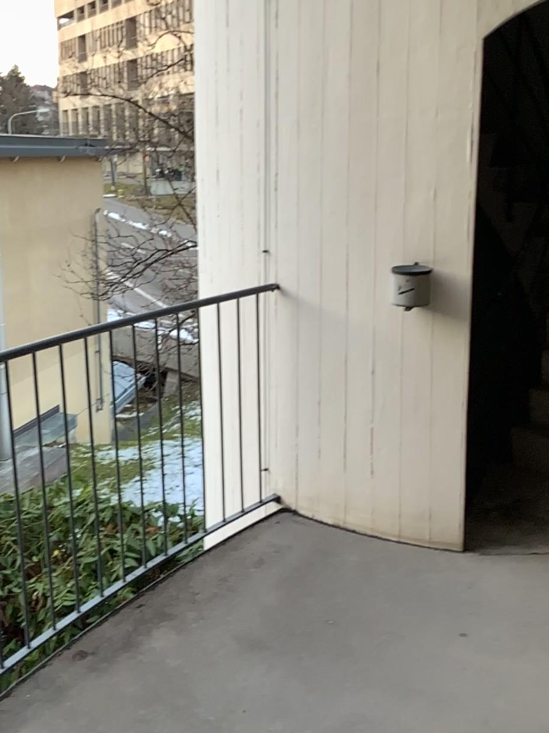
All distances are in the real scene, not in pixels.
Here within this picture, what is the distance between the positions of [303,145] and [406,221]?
0.54m

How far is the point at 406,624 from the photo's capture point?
3277 mm

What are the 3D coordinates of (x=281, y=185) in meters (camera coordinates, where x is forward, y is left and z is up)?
(3.95, -0.03, 0.76)

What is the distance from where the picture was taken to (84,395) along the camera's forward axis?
10.6 ft

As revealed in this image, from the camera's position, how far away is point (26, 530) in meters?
3.00

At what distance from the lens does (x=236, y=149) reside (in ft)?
13.4

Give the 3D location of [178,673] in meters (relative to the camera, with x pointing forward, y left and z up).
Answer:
(2.96, 0.30, -0.94)

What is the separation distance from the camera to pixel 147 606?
337 centimetres

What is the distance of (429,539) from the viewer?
153 inches

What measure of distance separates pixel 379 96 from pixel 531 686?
7.03 feet

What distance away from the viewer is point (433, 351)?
3.74 meters

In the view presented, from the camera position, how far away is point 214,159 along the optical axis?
423 centimetres

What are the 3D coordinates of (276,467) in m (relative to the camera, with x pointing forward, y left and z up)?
(4.26, -0.01, -0.45)

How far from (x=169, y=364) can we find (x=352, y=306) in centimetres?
79

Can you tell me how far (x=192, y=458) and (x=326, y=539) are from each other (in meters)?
0.67

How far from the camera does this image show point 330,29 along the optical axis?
366 centimetres

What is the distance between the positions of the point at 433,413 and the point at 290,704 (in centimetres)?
139
